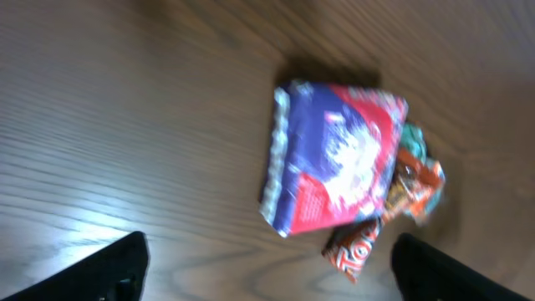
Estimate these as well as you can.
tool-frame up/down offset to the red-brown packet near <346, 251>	Down by 18 centimeters.
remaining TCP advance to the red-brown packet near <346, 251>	17 centimeters.
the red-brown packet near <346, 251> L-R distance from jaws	Right by 9 centimeters.
